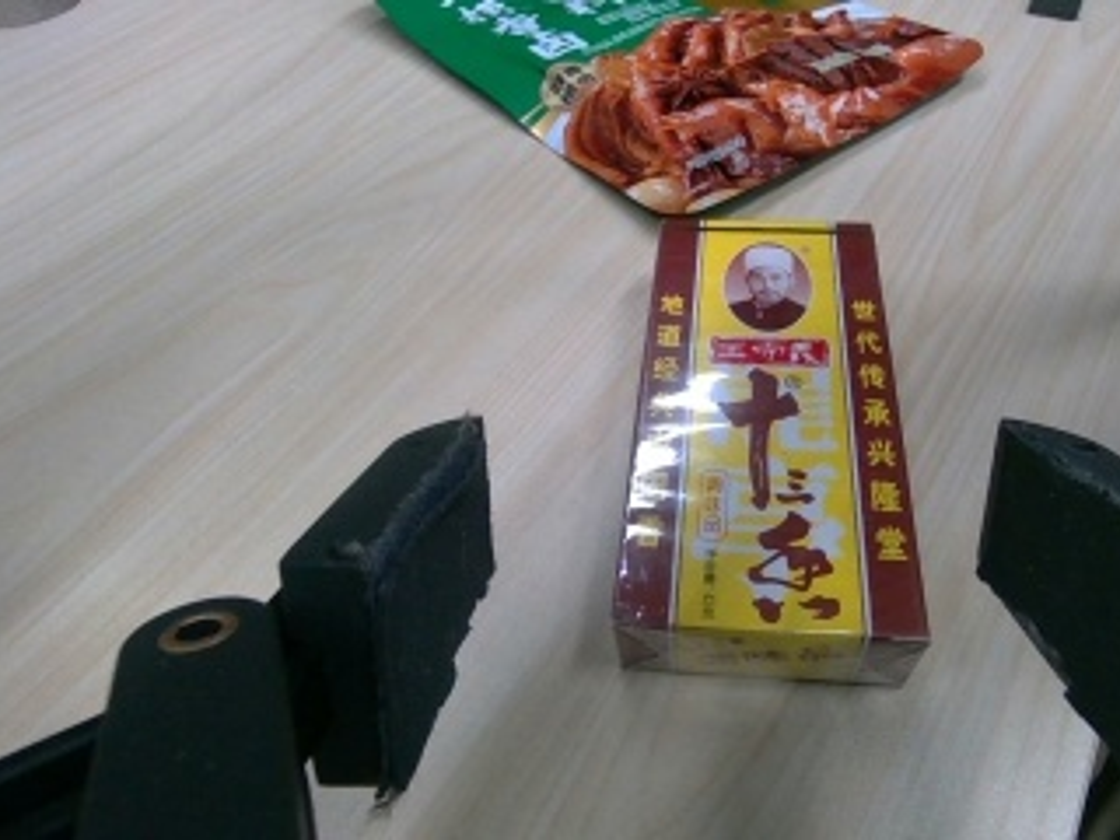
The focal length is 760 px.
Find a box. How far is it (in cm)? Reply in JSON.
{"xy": [768, 568], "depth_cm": 14.5}
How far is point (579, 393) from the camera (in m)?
0.20
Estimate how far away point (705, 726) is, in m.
0.15
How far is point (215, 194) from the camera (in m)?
0.27
